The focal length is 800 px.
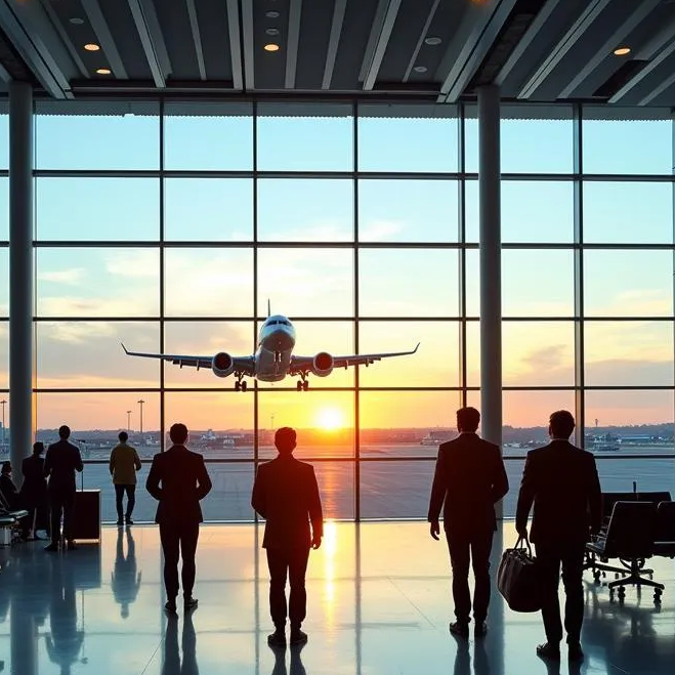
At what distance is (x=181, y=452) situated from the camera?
6.33 m

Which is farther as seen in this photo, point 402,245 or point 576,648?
point 402,245

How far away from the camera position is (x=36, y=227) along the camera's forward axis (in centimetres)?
1396

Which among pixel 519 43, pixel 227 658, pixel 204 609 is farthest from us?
pixel 519 43

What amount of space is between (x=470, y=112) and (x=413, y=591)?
10687 millimetres

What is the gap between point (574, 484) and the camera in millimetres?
5067

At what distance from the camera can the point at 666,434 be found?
1601cm

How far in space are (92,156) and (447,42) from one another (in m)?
6.33

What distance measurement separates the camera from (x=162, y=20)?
12.2m

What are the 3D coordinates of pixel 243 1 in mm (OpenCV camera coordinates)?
(-1340, -4674, 11486)

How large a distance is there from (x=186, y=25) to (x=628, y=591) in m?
9.92

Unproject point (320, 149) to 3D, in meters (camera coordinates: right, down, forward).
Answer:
(-0.34, -3.40, 14.83)

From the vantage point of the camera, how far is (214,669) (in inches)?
187

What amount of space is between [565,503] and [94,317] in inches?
415

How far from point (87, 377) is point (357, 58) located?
23.4 ft

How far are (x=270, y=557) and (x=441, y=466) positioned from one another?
1.38 metres

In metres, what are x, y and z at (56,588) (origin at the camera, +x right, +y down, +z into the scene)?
(-2.77, 2.48, 7.50)

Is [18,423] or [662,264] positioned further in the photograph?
[662,264]

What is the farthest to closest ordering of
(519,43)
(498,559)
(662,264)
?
(662,264) → (519,43) → (498,559)

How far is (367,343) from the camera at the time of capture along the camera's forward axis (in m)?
14.7

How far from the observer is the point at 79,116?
14.9 m

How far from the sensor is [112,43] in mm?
12673
